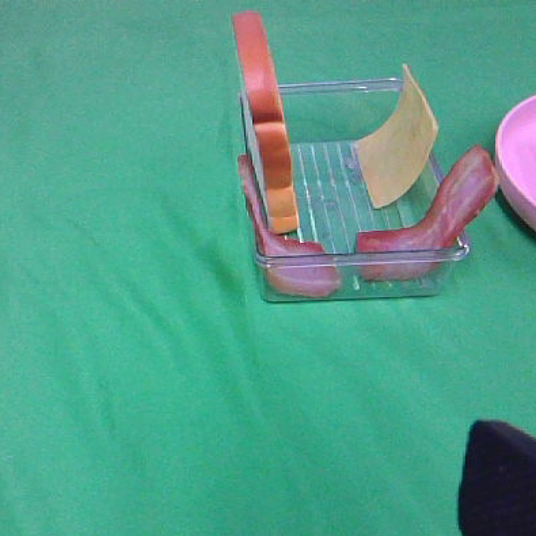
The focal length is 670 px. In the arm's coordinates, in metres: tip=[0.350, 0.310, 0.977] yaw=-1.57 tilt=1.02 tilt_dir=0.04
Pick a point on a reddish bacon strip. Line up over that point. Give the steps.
Reddish bacon strip: pixel (470, 183)
Going straight down, the gripper lands: below the picture
Offset right in the picture ≈ 0.167 m
Offset up in the picture ≈ 0.263 m
Picture right, in the arm's axes = (cos(yaw), sin(yaw)) = (cos(-1.57), sin(-1.57)) = (0.001, -1.000)
Picture up, in the arm's axes = (-sin(yaw), cos(yaw)) = (1.000, 0.001)
Move = offset right × picture right + offset up × picture up = 0.167 × (0.001, -1.000) + 0.263 × (1.000, 0.001) = (0.263, -0.167) m
Target = tip + move = (0.350, 0.310) + (0.263, -0.167) = (0.613, 0.143) m
Length of the move = √(0.263² + (-0.167)²) = 0.312 m
Lined up before the move (within 0.02 m)? 0.312 ≥ 0.02, so no
